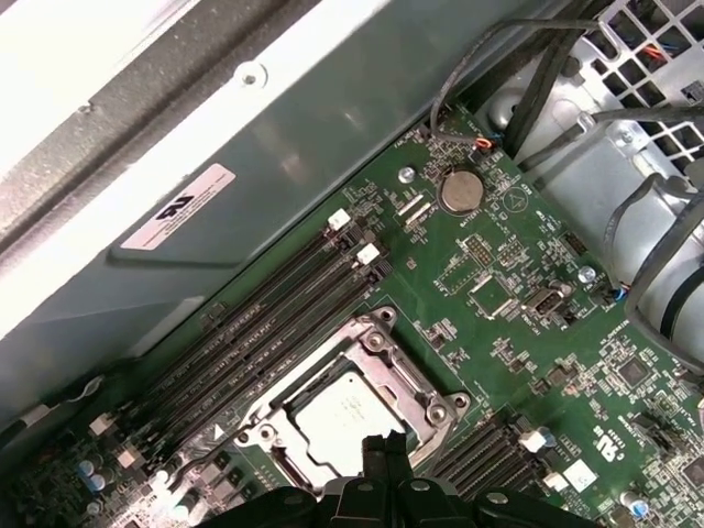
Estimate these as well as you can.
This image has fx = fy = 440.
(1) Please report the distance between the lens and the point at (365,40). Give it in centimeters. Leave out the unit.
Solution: 10.0
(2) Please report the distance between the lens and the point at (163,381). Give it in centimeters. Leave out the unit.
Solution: 21.7
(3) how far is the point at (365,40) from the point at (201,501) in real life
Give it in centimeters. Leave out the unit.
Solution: 22.0
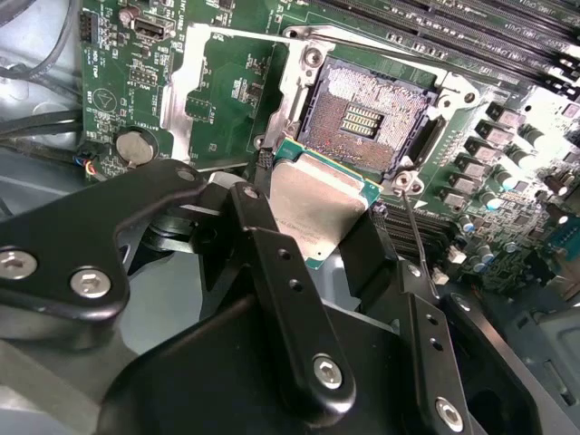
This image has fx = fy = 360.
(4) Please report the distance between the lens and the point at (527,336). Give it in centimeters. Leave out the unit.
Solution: 21.4
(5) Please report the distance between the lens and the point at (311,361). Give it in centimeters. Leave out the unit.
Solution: 6.4
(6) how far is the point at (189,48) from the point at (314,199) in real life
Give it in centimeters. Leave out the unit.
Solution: 9.6
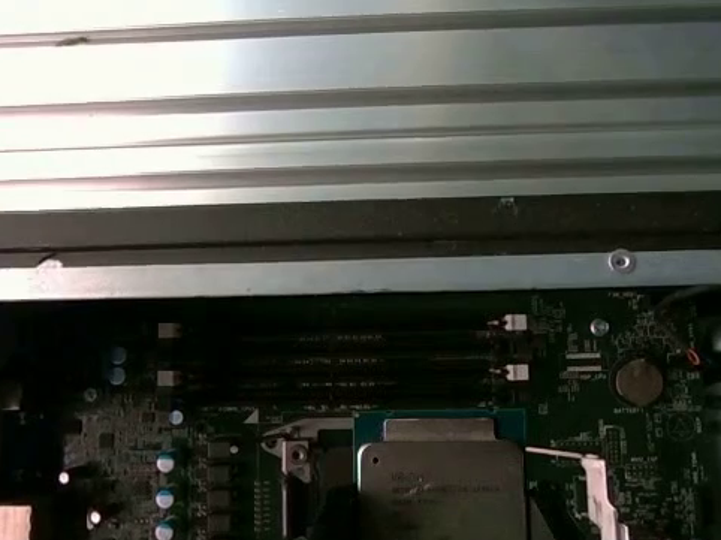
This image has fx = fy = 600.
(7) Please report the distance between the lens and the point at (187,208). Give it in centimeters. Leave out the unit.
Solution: 12.1
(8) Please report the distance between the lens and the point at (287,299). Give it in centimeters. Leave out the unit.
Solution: 27.2
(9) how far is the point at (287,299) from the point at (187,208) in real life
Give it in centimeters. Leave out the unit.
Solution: 15.3
